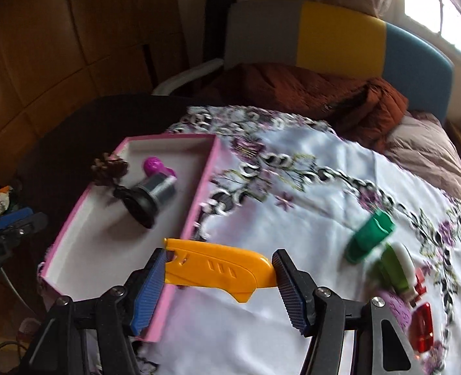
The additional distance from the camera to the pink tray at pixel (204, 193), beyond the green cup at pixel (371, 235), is 8 cm.
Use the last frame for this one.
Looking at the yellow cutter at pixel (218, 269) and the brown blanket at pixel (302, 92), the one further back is the brown blanket.
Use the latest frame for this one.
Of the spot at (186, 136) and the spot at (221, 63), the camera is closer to the spot at (186, 136).
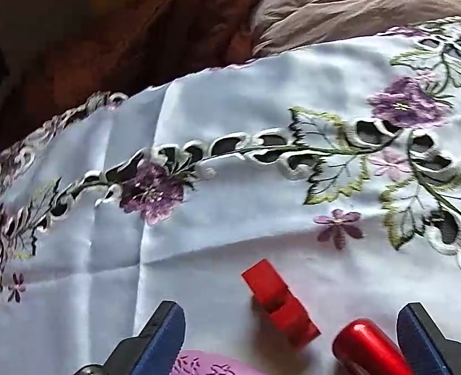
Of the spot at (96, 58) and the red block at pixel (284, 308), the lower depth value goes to the red block at pixel (284, 308).
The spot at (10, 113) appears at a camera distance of 78 cm.
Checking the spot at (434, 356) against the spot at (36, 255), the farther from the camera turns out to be the spot at (36, 255).
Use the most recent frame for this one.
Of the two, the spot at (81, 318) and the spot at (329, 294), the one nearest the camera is the spot at (329, 294).
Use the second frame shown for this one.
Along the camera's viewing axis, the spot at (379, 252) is 17 cm out.
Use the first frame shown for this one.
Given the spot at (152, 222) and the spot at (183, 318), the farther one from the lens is the spot at (152, 222).
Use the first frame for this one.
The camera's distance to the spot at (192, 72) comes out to 77 cm.
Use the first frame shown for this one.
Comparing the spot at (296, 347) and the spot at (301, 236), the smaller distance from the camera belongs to the spot at (296, 347).
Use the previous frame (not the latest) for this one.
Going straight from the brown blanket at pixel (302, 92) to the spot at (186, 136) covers 47 cm.
